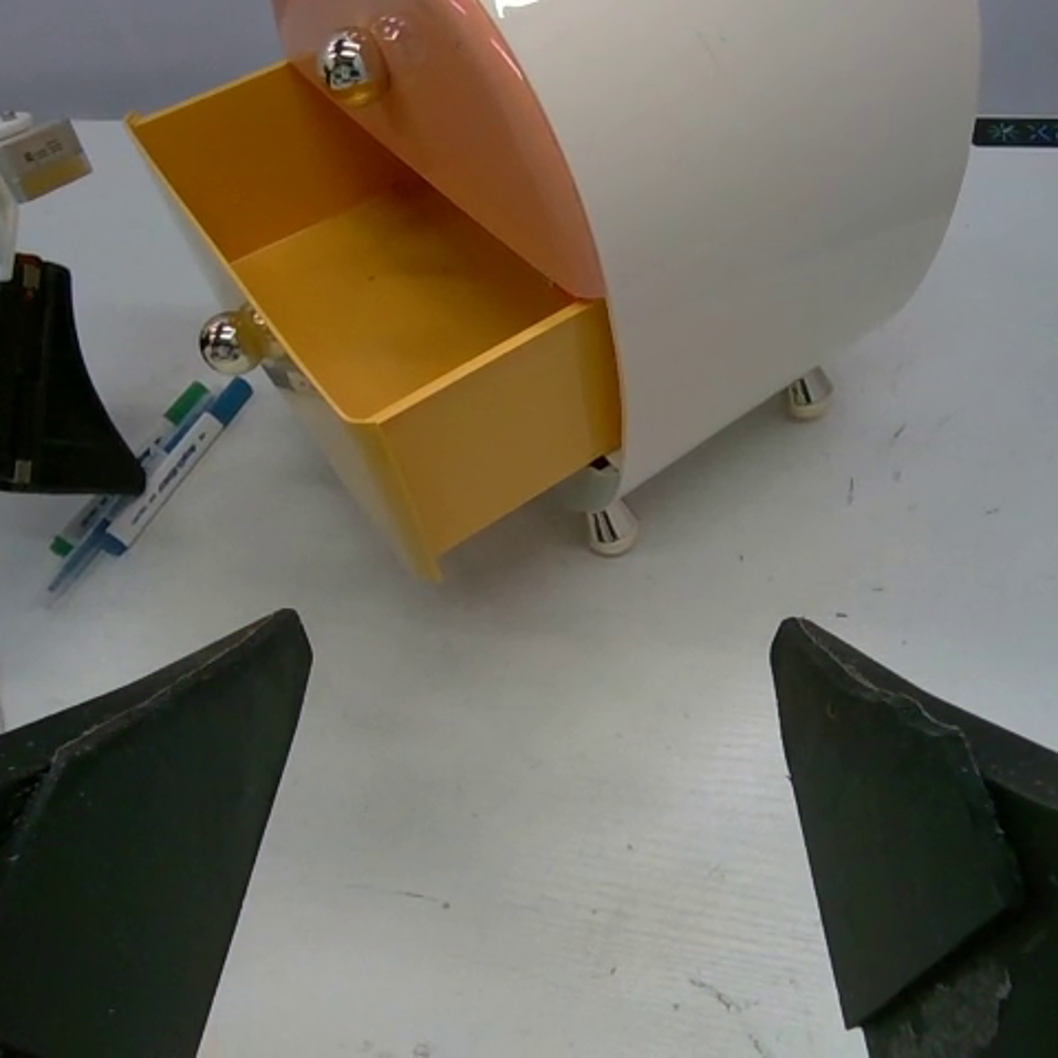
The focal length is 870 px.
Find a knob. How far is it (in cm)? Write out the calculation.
Position in the image: (355, 76)
Opposite edges: (325, 82), (382, 54)
Apparent span = sqrt((382 - 325)^2 + (82 - 54)^2) = 64 px
Actual span ≈ 2.1 cm
Distance = focal length * actual span / apparent span = 870 * 2.1 / 64 = 28.5 cm
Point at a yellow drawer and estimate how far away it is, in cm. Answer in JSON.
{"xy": [457, 386], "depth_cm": 24.4}
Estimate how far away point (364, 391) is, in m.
0.35
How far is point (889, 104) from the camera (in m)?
0.28
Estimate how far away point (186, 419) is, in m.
0.48
